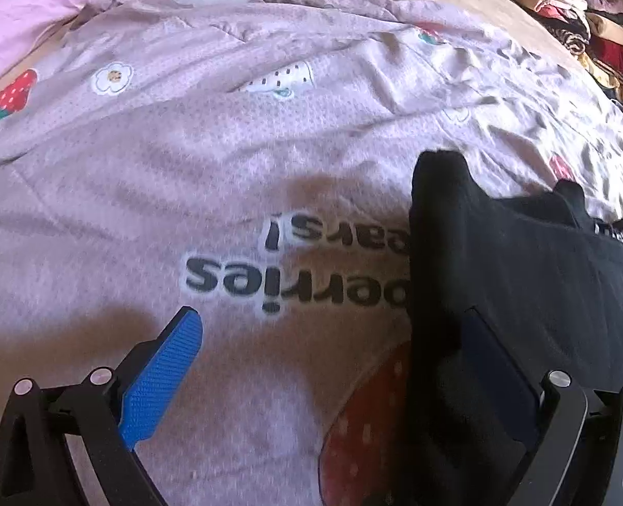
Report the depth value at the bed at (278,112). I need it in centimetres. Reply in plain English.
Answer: Relative to the camera, the bed at (278,112) sits at a depth of 19.2cm.
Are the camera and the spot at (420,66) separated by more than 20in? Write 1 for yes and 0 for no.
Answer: 0
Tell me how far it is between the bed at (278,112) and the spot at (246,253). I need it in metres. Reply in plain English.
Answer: The real-world distance between the bed at (278,112) and the spot at (246,253) is approximately 0.102m.
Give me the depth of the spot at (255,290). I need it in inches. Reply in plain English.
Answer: The spot at (255,290) appears at a camera distance of 5.5in.
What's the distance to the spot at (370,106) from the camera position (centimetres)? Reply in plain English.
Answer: The spot at (370,106) sits 21.3cm from the camera.
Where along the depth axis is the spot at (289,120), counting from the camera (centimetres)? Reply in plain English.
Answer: Looking through the camera, the spot at (289,120) is about 19.0cm away.
